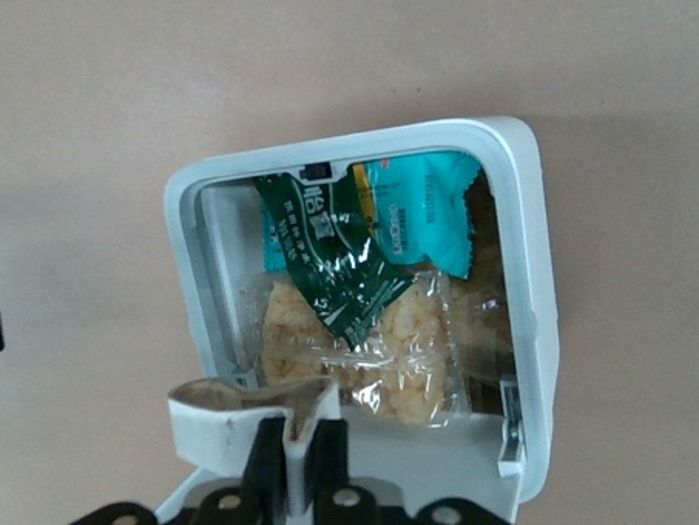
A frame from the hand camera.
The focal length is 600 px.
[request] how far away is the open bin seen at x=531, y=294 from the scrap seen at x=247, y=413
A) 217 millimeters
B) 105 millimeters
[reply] B) 105 millimeters
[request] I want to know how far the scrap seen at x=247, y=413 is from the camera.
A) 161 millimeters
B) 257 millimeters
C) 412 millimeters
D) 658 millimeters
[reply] A) 161 millimeters
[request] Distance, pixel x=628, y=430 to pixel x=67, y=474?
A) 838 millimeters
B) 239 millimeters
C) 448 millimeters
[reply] C) 448 millimeters
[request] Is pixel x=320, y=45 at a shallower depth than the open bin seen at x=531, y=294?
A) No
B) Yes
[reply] A) No
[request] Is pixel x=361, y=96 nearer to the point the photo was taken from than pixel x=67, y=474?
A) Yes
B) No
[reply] A) Yes
